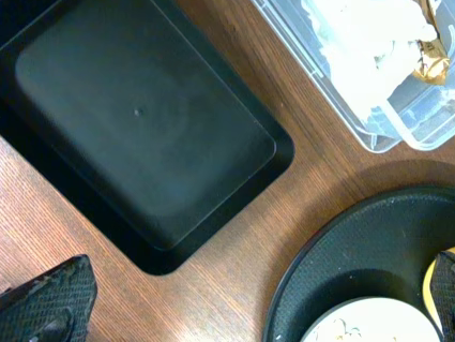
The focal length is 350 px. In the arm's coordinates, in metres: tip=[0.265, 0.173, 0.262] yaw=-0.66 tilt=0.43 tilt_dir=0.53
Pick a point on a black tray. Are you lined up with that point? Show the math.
Black tray: at (84, 64)
Spot straight below the gripper: (220, 167)
Offset right in the picture ≈ -0.131 m
Offset up in the picture ≈ 0.101 m
Picture right, in the arm's axes = (cos(yaw), sin(yaw)) = (cos(-0.66), sin(-0.66)) = (0.790, -0.613)
Picture up, in the arm's axes = (-sin(yaw), cos(yaw)) = (0.613, 0.790)
Move = offset right · picture right + offset up · picture up = -0.131 · (0.790, -0.613) + 0.101 · (0.613, 0.790) = (-0.042, 0.160) m
Goal = tip + move = (0.265, 0.173) + (-0.042, 0.160) = (0.223, 0.333) m
Length of the move = √((-0.042)² + 0.160²) = 0.165 m
Lined up (within 0.02 m)? 0.165 ≥ 0.02, so no
